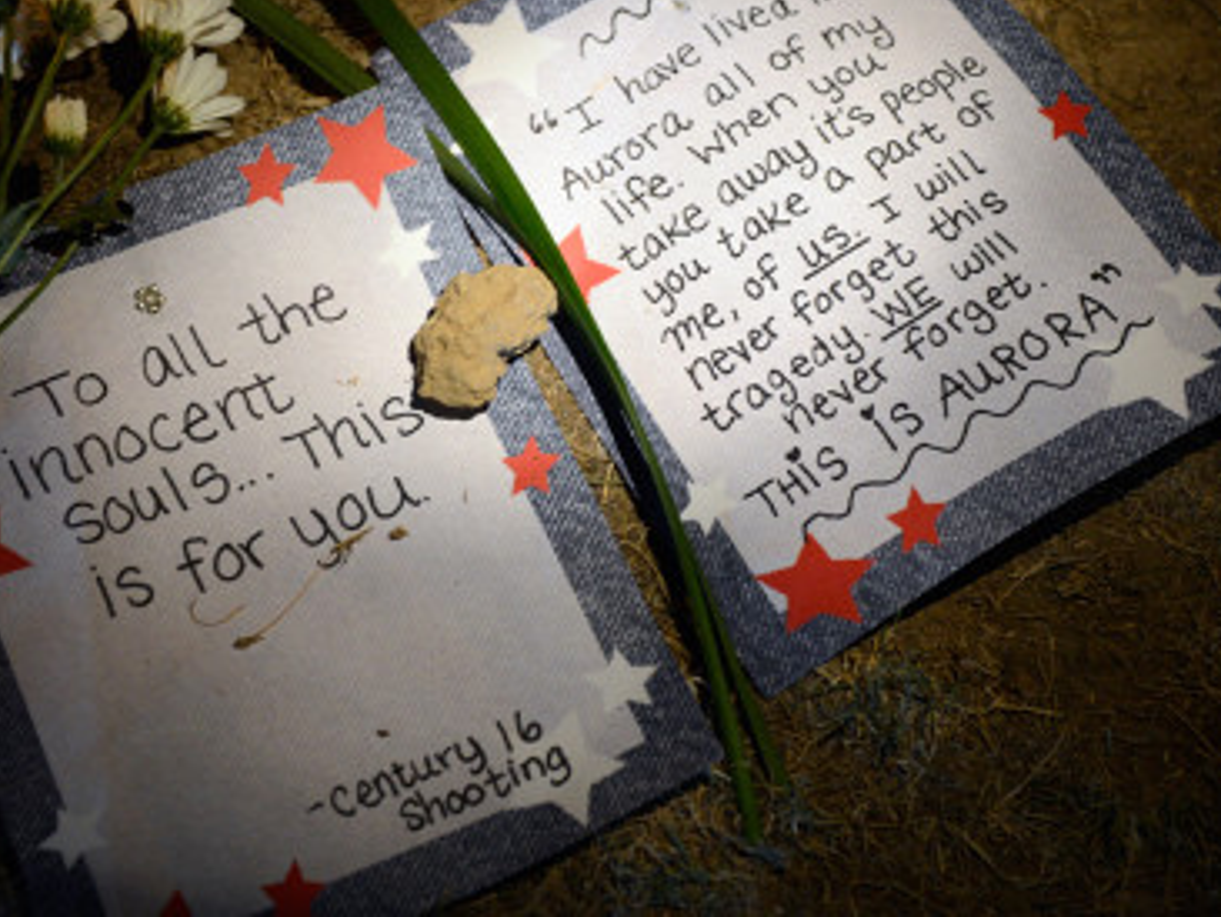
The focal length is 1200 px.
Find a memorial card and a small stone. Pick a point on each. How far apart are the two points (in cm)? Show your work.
Memorial card: pixel (855, 251), depth: about 46.4 cm
Small stone: pixel (478, 335), depth: about 42.5 cm
Offset across the image: about 14.6 cm
Depth offset = 46.4 - 42.5 = 3.9 cm
Total distance = sqrt(offset across the image^2 + depth offset^2) = sqrt(14.6^2 + 3.9^2) = 15.1 cm
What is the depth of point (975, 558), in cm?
44.5
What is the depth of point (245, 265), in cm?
45.2
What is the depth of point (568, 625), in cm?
42.9
